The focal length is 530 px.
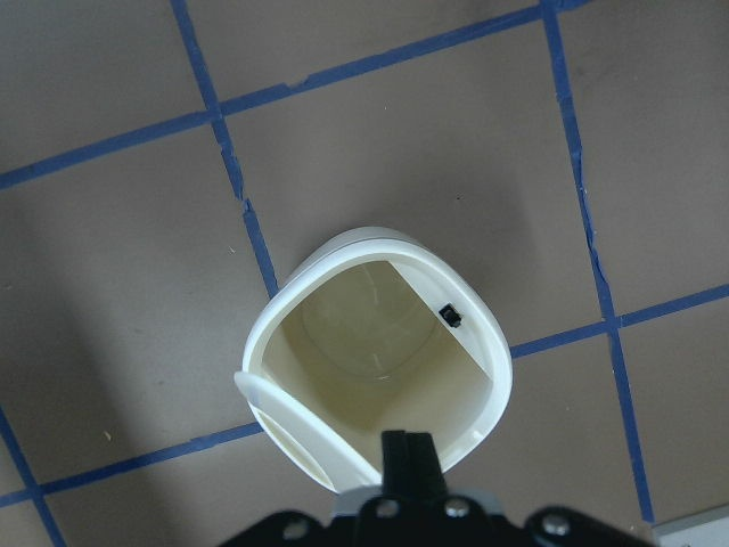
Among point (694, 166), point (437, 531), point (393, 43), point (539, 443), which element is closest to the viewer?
point (437, 531)

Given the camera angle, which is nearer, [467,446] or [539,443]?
[467,446]

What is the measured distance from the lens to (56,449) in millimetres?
418

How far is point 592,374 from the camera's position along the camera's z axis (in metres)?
0.421

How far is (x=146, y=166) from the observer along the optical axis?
0.377 m

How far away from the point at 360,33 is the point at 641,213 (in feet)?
0.807

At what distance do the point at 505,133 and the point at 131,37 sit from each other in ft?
0.881

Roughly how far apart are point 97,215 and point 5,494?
0.246 metres

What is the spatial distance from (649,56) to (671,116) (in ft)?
0.152

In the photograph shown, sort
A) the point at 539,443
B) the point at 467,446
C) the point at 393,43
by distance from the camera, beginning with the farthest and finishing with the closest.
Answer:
the point at 539,443, the point at 393,43, the point at 467,446

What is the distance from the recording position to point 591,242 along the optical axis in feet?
1.312

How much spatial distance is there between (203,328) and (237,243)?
7.2 cm

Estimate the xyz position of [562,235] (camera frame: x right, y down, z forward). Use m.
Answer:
(0.144, -0.026, 0.398)

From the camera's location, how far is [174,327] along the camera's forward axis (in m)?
0.402

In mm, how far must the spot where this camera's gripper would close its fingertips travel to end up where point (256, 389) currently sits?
84

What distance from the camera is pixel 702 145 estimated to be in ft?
1.274

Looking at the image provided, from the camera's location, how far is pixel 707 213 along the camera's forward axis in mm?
399

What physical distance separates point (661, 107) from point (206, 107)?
327mm

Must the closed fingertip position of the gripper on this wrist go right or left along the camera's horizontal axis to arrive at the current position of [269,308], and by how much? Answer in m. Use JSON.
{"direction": "left", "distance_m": 0.063}

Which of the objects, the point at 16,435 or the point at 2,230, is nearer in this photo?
the point at 2,230

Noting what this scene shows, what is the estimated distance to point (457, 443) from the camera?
0.284m

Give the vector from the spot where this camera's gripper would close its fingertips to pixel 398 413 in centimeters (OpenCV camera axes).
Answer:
(0.8, 4.1, 21.3)

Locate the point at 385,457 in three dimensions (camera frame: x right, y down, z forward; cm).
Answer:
(0.4, 5.0, 14.1)

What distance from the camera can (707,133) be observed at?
1.269ft

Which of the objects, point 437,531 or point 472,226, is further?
point 472,226

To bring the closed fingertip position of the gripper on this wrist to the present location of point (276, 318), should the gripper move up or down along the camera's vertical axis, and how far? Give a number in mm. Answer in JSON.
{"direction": "up", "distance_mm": 35}

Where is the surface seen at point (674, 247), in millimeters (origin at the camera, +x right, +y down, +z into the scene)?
(233, -17, 403)
